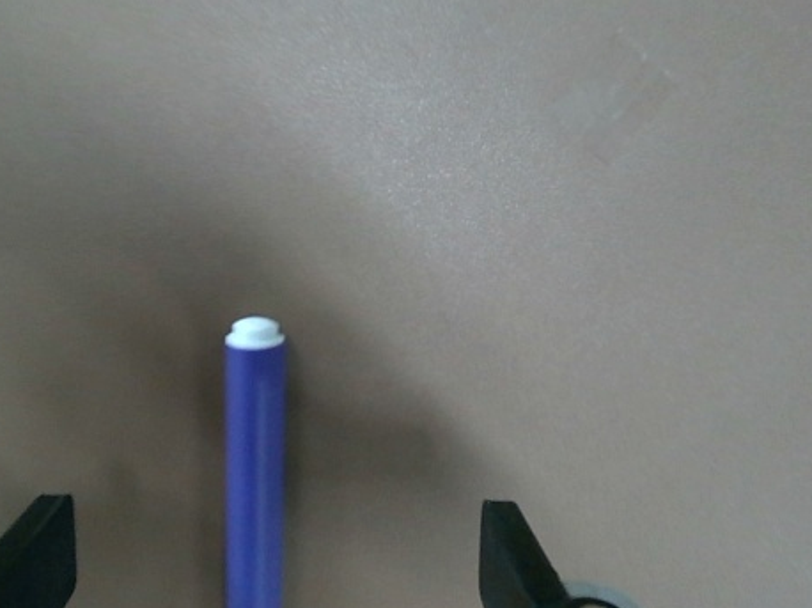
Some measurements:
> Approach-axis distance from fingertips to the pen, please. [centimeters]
0.8 cm
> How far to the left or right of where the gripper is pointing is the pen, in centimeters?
Left by 0.6 cm
